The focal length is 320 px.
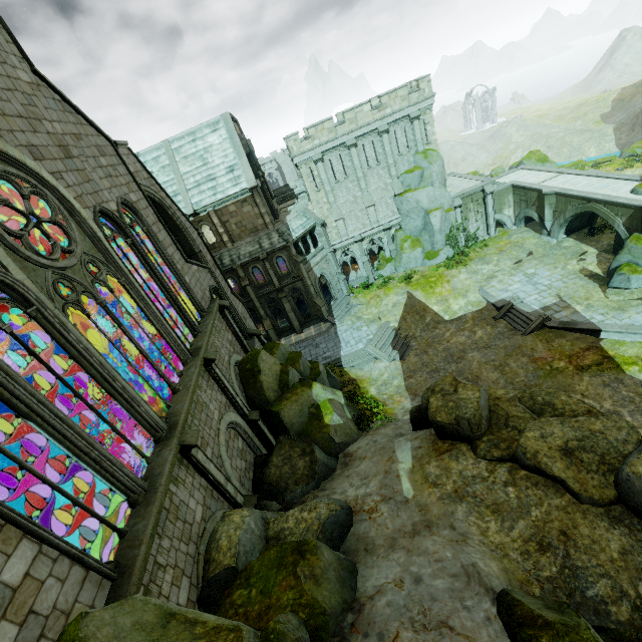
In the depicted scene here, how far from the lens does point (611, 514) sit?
9070 mm

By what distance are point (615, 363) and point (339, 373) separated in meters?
18.2

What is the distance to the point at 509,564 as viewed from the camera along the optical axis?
27.9ft

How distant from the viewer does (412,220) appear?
3291 cm

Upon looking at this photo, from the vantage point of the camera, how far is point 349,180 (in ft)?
104

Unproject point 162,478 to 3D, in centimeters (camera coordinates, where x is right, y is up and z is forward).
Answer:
(-457, -454, 923)

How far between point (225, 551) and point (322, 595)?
11.8ft

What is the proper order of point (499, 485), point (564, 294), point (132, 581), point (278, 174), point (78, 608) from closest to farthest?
1. point (78, 608)
2. point (132, 581)
3. point (499, 485)
4. point (564, 294)
5. point (278, 174)

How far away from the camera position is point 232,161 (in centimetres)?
2820

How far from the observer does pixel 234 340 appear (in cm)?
2075

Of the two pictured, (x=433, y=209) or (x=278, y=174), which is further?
(x=278, y=174)

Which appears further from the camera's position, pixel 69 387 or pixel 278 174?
pixel 278 174

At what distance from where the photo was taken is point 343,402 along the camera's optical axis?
19766mm

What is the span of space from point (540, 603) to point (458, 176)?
40.6 m

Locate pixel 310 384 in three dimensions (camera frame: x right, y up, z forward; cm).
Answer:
(-63, -381, 1919)

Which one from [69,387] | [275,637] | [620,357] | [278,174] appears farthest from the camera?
[278,174]

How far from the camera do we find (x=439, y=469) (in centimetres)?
1204

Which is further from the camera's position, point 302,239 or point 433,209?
point 302,239

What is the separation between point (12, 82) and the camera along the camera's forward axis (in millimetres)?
10555

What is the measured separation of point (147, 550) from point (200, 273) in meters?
15.5

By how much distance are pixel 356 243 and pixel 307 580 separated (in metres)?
31.0

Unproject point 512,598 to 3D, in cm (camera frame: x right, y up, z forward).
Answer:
(401, -582, 673)

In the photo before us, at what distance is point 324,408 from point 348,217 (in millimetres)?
21917
